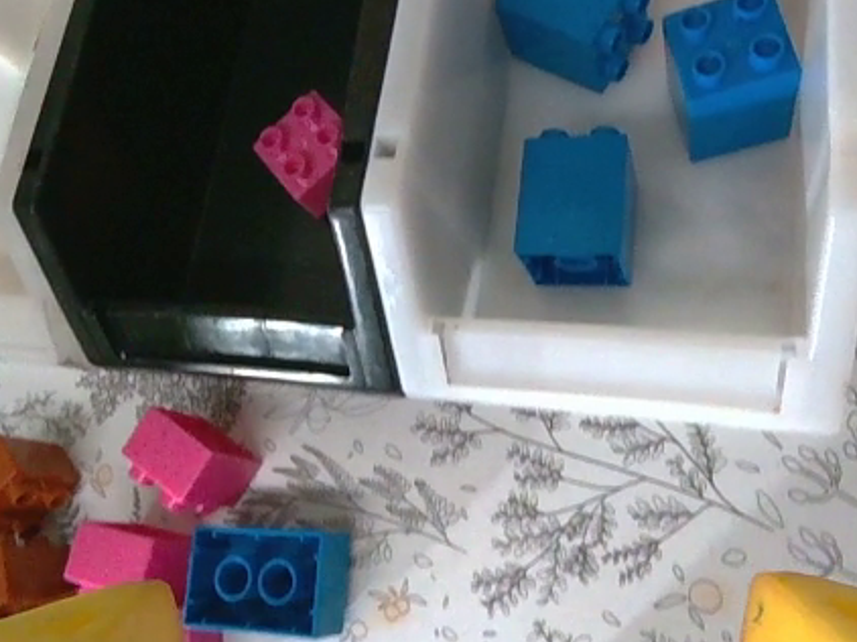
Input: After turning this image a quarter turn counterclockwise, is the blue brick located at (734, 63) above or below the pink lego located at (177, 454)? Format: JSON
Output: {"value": "above"}
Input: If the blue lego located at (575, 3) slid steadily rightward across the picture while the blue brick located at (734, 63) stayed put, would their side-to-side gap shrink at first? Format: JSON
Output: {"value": "yes"}
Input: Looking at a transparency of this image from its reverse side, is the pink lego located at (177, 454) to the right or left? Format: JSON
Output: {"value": "right"}
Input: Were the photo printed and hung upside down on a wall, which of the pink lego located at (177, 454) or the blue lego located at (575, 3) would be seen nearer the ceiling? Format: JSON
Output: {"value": "the pink lego"}
